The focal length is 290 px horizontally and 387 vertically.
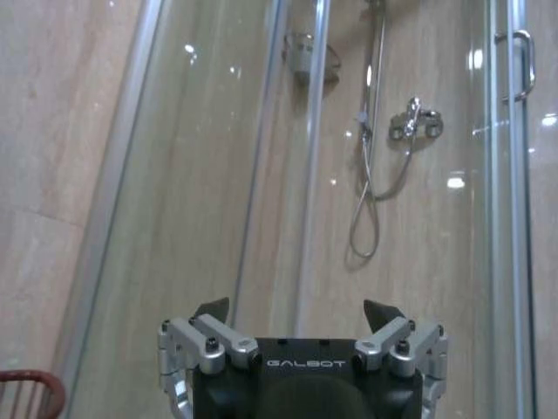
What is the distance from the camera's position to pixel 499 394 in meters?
0.593

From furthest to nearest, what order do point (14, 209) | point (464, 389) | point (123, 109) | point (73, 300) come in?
point (464, 389), point (123, 109), point (73, 300), point (14, 209)

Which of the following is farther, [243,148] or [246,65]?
[246,65]

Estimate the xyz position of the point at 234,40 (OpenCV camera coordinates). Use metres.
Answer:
(-0.105, -0.271, 0.594)

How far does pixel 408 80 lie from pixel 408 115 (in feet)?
0.565

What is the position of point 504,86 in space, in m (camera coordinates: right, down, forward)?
(0.574, -0.244, 0.736)

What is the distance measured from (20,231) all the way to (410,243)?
1.164 metres

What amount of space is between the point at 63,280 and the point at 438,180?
1238mm

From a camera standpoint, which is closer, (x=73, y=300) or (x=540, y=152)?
(x=73, y=300)

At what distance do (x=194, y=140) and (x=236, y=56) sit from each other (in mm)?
157

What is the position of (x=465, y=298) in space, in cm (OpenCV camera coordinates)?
(65.0, 23.3, 101.3)

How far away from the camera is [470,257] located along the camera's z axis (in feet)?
3.413

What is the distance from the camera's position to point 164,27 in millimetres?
711

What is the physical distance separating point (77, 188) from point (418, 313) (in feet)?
3.596

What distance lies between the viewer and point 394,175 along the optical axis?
1.223 m

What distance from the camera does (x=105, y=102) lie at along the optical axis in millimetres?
628

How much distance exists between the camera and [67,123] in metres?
0.564

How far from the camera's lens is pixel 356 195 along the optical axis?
1269 millimetres

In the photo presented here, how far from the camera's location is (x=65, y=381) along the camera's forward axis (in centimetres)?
53.3

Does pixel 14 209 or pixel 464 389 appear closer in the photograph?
pixel 14 209

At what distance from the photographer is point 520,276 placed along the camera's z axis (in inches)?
24.40

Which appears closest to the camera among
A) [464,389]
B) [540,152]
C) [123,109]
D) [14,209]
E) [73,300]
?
[14,209]

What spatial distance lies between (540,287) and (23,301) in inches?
54.80
